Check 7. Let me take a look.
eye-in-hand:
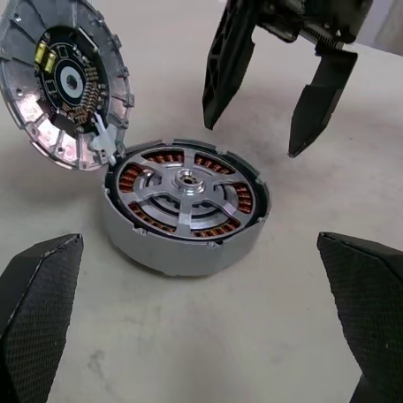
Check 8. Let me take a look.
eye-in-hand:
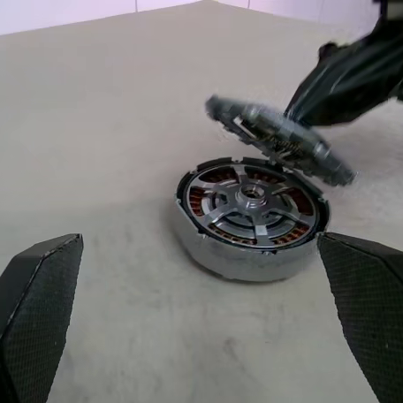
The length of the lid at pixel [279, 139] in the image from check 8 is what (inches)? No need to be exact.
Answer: 3 inches
